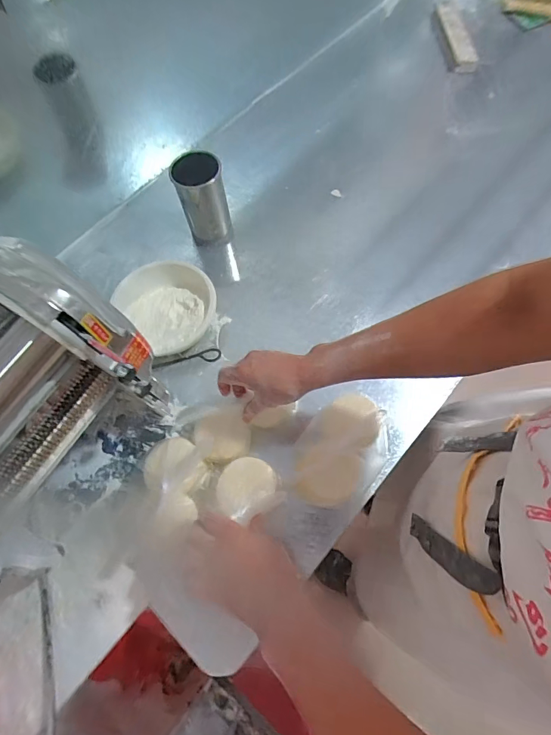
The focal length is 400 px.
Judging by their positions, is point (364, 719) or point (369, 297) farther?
point (369, 297)

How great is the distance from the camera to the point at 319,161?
100.9 centimetres

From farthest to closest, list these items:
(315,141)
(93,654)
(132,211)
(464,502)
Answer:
(315,141)
(132,211)
(93,654)
(464,502)

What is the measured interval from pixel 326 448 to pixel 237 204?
0.597 meters

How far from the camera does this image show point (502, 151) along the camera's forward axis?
0.914 m

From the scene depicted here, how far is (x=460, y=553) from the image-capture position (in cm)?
42.1

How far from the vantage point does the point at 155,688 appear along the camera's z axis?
989 mm

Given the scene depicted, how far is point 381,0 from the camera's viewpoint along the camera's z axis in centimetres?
127.1

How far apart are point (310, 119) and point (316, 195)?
224mm

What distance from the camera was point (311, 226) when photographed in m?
0.887

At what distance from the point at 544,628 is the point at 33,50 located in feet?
4.131

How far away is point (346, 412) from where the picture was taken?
25.18 inches

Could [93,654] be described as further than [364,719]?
Yes

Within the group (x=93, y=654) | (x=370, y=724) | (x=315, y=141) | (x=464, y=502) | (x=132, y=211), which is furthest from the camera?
(x=315, y=141)

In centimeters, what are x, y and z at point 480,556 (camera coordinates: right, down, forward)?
(20.5, 18.9, 39.6)

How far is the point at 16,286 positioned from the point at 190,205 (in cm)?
47.1

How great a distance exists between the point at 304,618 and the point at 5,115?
1.551 m

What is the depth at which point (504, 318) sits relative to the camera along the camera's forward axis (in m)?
0.375

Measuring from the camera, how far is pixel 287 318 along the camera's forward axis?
795 mm

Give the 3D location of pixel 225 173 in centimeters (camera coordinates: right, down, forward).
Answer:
(-11.4, -44.3, 90.5)

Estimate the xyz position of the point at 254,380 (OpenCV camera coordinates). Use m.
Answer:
(-0.028, 0.018, 0.542)

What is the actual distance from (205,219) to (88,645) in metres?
0.739

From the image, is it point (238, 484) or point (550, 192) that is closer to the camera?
point (238, 484)
